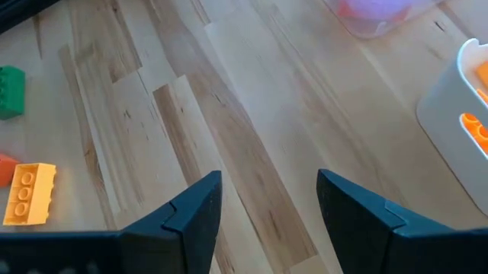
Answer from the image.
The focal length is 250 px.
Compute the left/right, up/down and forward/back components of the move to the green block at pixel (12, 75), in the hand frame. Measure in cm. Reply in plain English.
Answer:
Head 32 centimetres to the left, 2 centimetres up and 24 centimetres forward.
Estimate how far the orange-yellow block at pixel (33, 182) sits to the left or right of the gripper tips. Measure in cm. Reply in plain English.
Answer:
Looks like 25 centimetres to the left.
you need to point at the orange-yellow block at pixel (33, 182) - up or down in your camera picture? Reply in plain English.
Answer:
Move down in the image.
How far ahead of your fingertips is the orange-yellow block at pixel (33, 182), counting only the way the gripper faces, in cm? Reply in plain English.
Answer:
14 centimetres or so.
